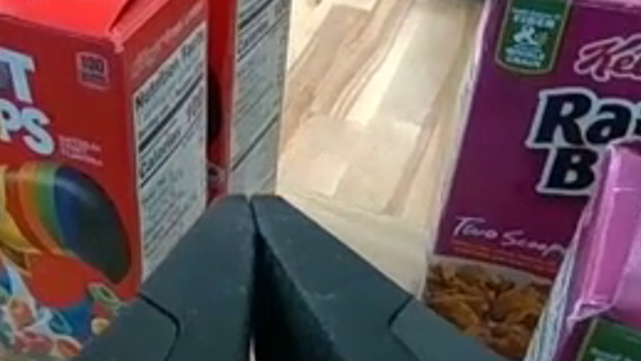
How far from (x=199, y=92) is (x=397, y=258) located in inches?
4.49

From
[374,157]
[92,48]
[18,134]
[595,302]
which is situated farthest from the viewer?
[374,157]

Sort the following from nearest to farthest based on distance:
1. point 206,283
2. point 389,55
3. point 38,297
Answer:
point 206,283 < point 38,297 < point 389,55

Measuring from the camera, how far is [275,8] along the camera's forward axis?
8.80 inches

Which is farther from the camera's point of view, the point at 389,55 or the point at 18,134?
the point at 389,55

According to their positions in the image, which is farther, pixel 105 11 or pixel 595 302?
pixel 105 11

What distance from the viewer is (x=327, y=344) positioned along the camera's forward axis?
0.235 ft

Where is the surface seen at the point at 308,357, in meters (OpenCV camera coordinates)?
(-0.001, 0.016, 0.078)

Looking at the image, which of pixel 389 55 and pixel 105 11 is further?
pixel 389 55

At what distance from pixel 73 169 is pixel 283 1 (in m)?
0.09

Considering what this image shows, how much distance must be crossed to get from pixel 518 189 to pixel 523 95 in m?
0.03

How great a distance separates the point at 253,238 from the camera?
0.300 feet

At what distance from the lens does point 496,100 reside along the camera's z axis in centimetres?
19.2

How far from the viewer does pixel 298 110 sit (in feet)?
1.96

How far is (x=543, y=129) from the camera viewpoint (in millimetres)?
193

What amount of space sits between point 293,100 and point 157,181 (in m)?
0.43

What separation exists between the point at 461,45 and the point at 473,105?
1.678 ft

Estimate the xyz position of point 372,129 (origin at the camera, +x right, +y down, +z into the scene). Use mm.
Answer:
(35, -37, 587)

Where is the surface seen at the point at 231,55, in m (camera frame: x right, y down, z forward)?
(-0.023, -0.033, 0.207)

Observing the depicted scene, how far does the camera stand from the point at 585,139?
191 millimetres

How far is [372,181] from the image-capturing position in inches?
21.34

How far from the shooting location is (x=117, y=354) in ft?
0.21

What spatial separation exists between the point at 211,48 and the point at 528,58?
0.08 m
